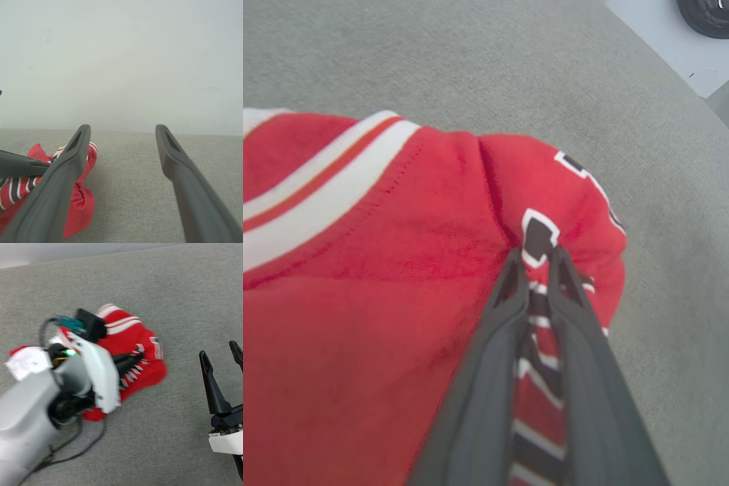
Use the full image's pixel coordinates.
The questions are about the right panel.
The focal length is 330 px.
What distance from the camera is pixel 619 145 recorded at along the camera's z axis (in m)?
0.284

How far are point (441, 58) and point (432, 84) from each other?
35 mm

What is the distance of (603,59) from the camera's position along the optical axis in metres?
0.347

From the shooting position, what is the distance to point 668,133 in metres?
0.329

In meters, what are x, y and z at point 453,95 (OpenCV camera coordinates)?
(-0.023, -0.107, 0.244)

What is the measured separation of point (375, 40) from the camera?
251 millimetres

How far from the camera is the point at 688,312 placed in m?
0.232

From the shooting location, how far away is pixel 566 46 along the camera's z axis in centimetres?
33.2

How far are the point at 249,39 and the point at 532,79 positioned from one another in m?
0.198

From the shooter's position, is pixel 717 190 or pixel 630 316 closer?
pixel 630 316

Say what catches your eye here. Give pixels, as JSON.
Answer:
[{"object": "garment", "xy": [323, 304]}]

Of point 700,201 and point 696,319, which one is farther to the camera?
point 700,201

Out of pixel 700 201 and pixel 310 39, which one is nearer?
pixel 310 39

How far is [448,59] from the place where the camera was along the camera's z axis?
0.262 m

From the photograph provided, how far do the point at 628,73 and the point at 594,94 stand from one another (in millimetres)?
93

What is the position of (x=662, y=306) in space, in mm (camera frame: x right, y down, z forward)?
(129, 47, 224)

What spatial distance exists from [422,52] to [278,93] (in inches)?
4.18

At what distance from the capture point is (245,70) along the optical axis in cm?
20.9
